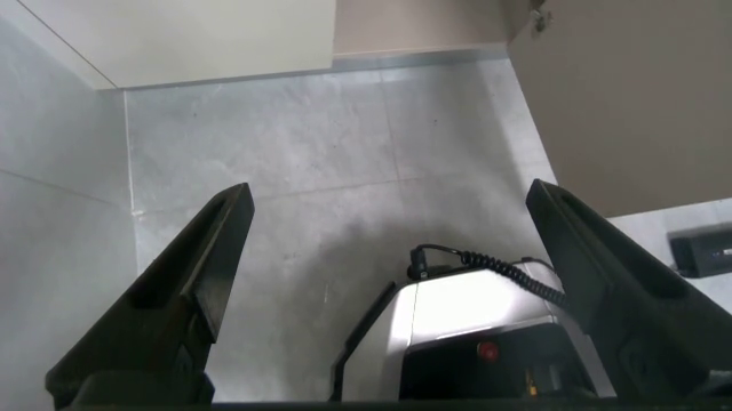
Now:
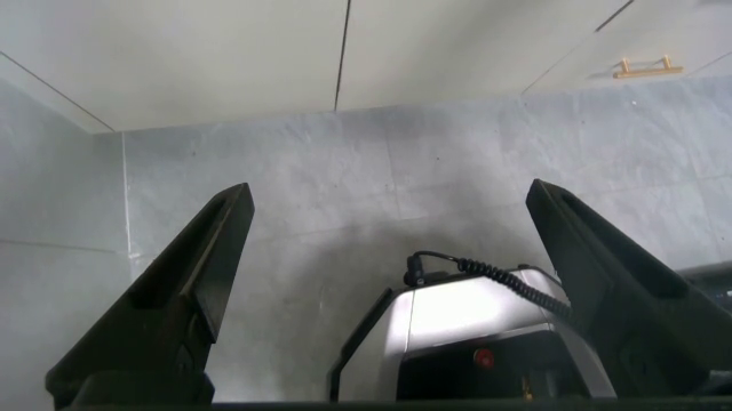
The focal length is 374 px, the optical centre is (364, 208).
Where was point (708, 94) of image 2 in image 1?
hidden
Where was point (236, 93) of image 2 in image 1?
[234, 44]
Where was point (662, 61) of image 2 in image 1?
hidden
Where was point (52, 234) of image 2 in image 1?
[58, 178]
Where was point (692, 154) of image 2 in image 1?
hidden
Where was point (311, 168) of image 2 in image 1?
[310, 129]
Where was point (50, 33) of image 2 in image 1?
out of view
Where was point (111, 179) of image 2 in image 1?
[114, 137]
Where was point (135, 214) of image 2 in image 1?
[138, 172]
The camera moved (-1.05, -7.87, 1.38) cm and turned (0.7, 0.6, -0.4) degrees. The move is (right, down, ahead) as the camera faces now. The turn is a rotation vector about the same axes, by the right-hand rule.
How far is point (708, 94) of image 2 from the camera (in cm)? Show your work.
Match in image 1: hidden, so can't triangulate
Estimated depth ≈ 106.2 cm
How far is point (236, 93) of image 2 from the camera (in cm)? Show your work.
Match in image 1: (234, 44)
Lens distortion: small
With the camera's turn undone = (234, 44) rotated by (-0.7, -0.6, 0.4) degrees = (231, 48)
Shift in y = 48 - 93 = -45 px
Pixels from centre = 48 - 208 = -160 px
Depth = (focal length · move down - pixels from centre · move ahead) / shift = (374 · (-7.87) - (-160) · 1.38) / (-45) = (-2943.38 - (-220.8)) / (-45) = -2722.58 / (-45) = 60.5 cm
